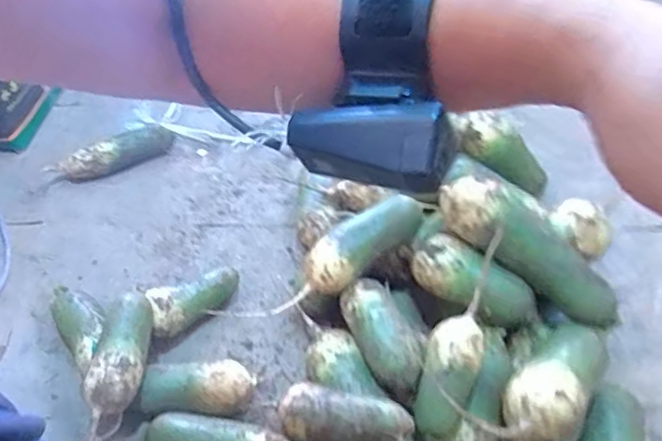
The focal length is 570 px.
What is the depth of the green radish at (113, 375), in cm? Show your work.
Endpoints: (144, 294), (92, 435)
Actual size ≈ 17.6 cm
Size in the image = √((144 - 92)² + (435 - 294)²) = 150 px
Depth = focal length × actual size / size in the image = 570 × 17.6 / 150 = 66.9 cm
